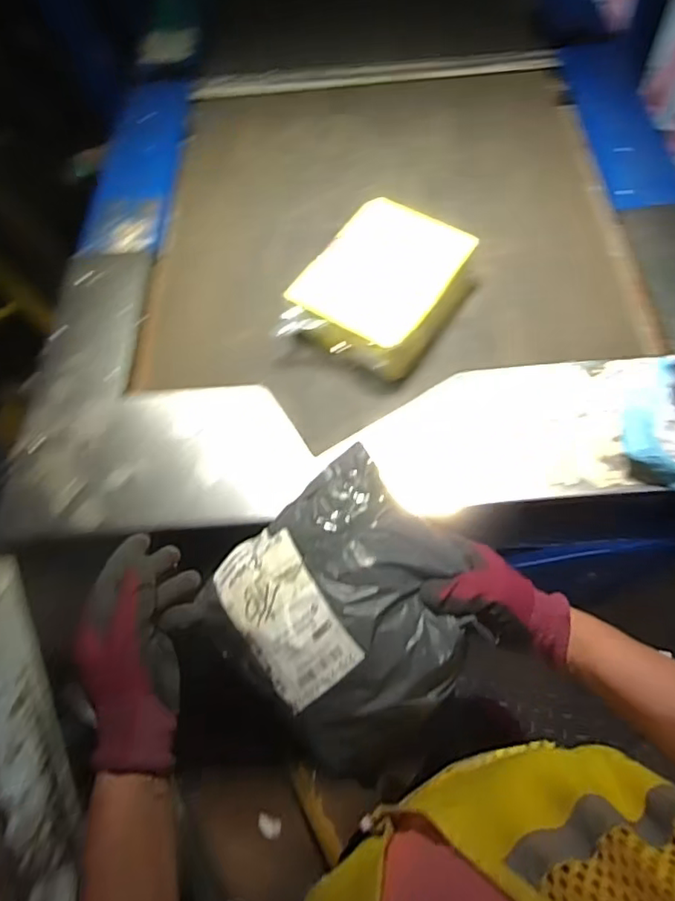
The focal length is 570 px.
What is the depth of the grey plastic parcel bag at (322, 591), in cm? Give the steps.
Edges: (241, 541), (416, 738)
Actual size ≈ 20.5 cm
Size in the image = √((416 − 241)² + (738 − 541)²) = 264 px
Depth = focal length × actual size / size in the image = 570 × 20.5 / 264 = 44.3 cm
